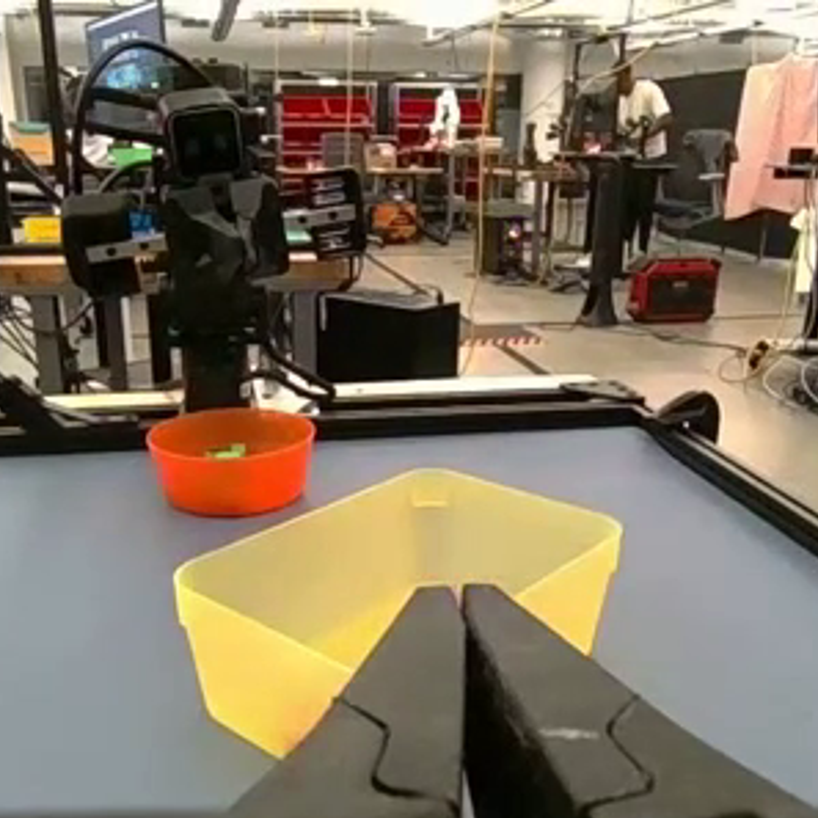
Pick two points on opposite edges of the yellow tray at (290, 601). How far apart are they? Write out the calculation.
Physical size: about 20.8 cm
Opposite edges: (196, 665), (616, 521)
Apparent size = sqrt((616 - 196)^2 + (665 - 521)^2) = 444 px
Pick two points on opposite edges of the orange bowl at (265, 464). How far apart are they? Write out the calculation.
Physical size: about 10.2 cm
Opposite edges: (155, 462), (307, 462)
Apparent size = 307 - 155 = 152 px
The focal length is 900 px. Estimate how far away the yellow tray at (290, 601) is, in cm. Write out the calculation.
Depth = focal length * physical size / apparent size = 900 * 20.8 / 444 = 42.2 cm
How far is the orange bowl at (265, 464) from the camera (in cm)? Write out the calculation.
Depth = focal length * physical size / apparent size = 900 * 10.2 / 152 = 60.4 cm
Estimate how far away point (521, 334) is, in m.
4.831
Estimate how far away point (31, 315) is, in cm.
214.2
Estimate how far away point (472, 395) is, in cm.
83.8
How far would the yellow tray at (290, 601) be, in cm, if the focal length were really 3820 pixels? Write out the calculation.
Depth = focal length * physical size / apparent size = 3820 * 20.8 / 444 = 179.0 cm
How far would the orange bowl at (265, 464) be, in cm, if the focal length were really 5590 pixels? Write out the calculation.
Depth = focal length * physical size / apparent size = 5590 * 10.2 / 152 = 375.1 cm
